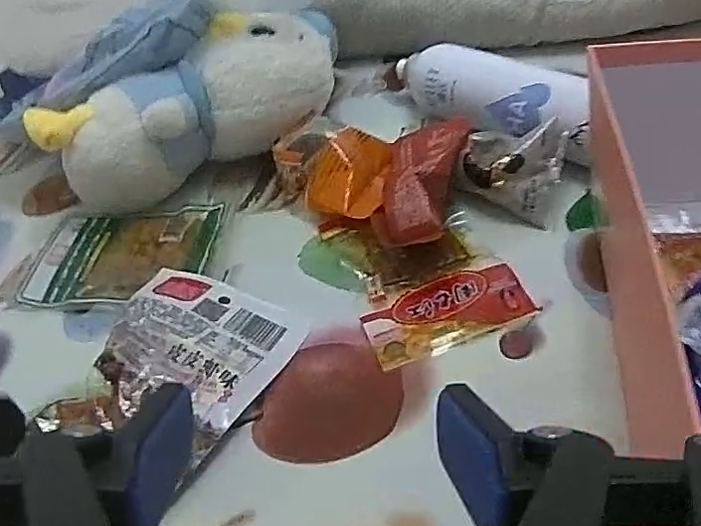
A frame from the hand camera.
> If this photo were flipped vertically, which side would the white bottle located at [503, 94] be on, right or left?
right
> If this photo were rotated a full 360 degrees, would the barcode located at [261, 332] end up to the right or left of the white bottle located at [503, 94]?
left
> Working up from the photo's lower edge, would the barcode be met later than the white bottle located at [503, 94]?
no
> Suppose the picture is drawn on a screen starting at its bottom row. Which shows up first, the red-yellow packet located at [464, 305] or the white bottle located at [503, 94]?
the red-yellow packet
